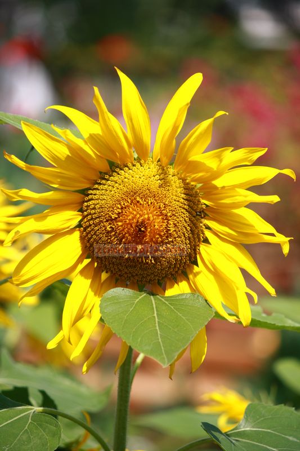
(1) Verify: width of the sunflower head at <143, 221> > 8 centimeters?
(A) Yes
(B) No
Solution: (A)
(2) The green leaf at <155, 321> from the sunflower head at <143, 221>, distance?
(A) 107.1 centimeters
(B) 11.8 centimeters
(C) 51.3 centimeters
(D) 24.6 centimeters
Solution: (B)
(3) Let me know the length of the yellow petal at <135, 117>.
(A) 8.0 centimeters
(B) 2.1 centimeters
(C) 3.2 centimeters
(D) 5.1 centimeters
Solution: (A)
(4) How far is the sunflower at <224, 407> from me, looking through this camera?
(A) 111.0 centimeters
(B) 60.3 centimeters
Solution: (A)
